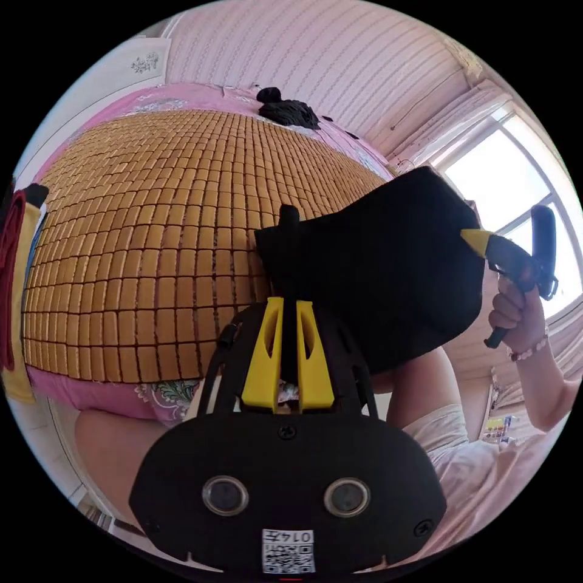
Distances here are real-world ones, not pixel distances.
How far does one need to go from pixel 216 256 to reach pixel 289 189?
0.24m

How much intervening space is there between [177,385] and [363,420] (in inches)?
7.34

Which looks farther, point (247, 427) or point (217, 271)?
point (217, 271)

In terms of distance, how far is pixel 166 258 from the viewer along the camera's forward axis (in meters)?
0.17

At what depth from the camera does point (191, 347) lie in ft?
0.53

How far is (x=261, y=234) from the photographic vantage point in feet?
0.73

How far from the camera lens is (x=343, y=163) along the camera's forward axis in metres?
0.56

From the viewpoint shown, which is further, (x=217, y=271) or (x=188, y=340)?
(x=217, y=271)

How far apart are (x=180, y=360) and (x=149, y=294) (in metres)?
0.08

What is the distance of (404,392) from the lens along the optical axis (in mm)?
330

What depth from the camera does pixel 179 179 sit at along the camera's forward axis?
21.5 centimetres

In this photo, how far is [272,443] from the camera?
42 mm

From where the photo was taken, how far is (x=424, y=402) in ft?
0.86

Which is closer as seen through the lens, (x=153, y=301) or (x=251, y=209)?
(x=153, y=301)

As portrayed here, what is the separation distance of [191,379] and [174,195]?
262mm

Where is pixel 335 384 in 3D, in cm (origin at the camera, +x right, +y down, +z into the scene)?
(1.8, 3.7, 6.6)

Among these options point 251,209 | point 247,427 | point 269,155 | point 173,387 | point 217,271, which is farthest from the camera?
point 269,155

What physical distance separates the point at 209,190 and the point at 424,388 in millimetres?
592

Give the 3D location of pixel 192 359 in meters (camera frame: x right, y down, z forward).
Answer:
(-0.109, 0.067, 0.159)

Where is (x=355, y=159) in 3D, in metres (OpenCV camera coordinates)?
(0.331, -0.740, 0.706)

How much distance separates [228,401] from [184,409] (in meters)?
0.17

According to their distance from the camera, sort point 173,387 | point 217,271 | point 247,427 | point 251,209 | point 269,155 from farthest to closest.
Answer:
point 269,155, point 251,209, point 217,271, point 173,387, point 247,427

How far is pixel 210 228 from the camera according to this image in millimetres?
214
